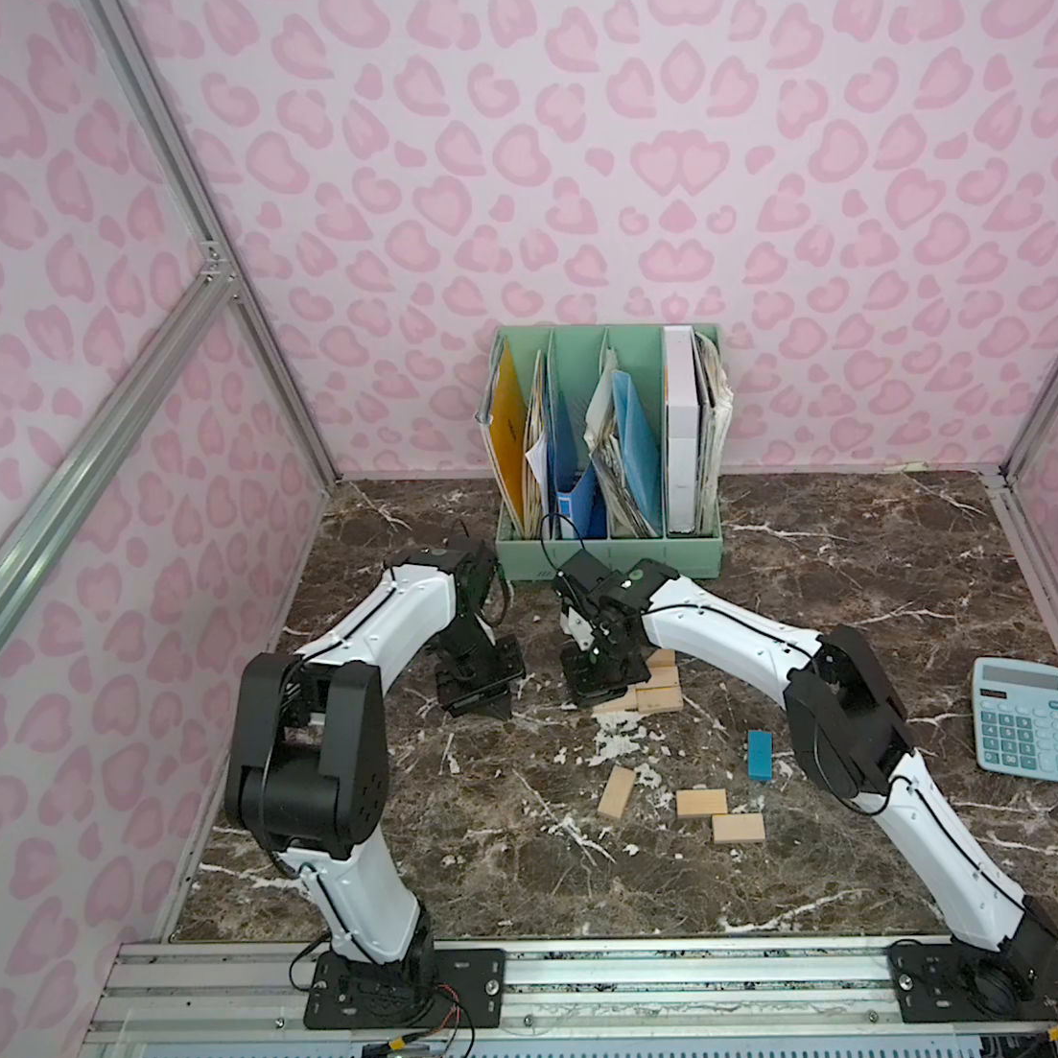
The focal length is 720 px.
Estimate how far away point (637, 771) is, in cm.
90.1
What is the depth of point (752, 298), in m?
1.035
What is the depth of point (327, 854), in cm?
50.6
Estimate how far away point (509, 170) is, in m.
0.899
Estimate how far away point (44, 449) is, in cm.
70.1
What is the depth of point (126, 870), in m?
0.800
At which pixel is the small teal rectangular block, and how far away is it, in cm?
(762, 745), 91.6 cm
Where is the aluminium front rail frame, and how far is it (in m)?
(187, 1001), 0.752 m
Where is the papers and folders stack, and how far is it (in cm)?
(585, 447), 95.7 cm
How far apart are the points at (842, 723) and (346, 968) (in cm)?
48.9
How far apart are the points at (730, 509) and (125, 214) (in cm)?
87.8
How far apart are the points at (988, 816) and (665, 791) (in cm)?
39.0
